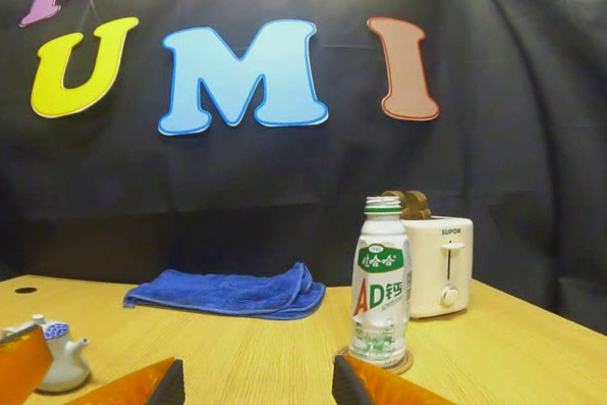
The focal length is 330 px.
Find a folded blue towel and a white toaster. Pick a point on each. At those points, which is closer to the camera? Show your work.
Folded blue towel: pixel (226, 295), depth ≈ 53.3 cm
White toaster: pixel (442, 264), depth ≈ 40.4 cm
Compare the depths: 40.4 < 53.3
Closer to the camera: white toaster
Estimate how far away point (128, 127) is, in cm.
63.5
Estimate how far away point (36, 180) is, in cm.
64.7
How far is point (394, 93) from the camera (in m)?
0.62
